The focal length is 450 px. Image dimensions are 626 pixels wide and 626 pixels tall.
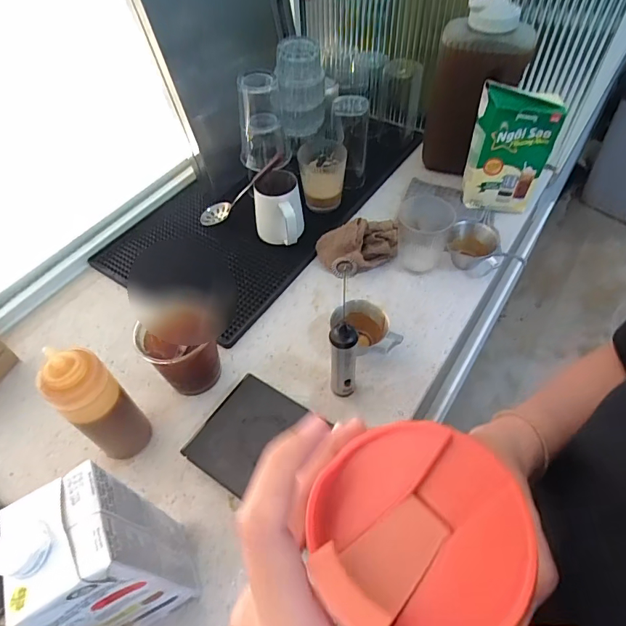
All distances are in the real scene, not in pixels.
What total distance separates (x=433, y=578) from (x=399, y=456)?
4.2cm

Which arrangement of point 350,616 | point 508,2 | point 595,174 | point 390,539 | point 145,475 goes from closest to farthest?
1. point 350,616
2. point 390,539
3. point 145,475
4. point 508,2
5. point 595,174

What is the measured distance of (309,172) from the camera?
679 millimetres

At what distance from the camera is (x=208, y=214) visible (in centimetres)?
73.3

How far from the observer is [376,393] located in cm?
55.9

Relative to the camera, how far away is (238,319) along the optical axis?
0.623 meters

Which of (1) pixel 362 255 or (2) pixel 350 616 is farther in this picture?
(1) pixel 362 255

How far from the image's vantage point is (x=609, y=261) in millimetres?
1670

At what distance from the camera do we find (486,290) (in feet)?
2.107

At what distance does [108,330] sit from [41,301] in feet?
0.333

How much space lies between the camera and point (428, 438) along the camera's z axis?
0.585ft

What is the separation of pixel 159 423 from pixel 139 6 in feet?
1.699

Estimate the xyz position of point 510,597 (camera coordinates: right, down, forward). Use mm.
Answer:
(63, 90, 143)

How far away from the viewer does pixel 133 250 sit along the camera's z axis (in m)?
0.697

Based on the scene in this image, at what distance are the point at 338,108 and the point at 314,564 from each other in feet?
2.200

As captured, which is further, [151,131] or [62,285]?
[151,131]

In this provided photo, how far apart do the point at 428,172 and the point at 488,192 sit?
0.421ft

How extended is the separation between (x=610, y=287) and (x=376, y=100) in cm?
133.3

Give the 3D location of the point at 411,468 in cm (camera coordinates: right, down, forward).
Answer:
(3.8, 6.0, 17.5)

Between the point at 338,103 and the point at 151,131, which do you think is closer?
the point at 338,103

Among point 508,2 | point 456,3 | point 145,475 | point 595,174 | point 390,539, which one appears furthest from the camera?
point 595,174

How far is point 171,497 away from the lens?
0.492m

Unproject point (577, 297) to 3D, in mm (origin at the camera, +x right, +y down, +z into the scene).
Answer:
(974, -57, 1658)
